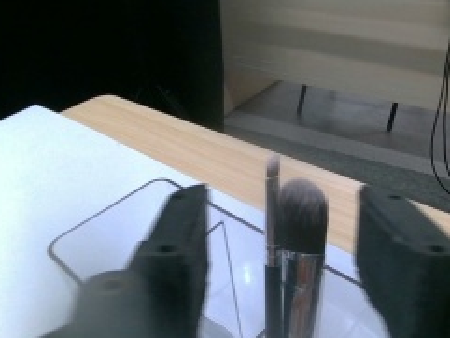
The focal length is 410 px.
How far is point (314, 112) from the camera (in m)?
1.906
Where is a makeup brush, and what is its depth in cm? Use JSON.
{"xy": [301, 197], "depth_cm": 13.8}
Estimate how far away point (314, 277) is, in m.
0.139
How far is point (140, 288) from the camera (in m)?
0.067
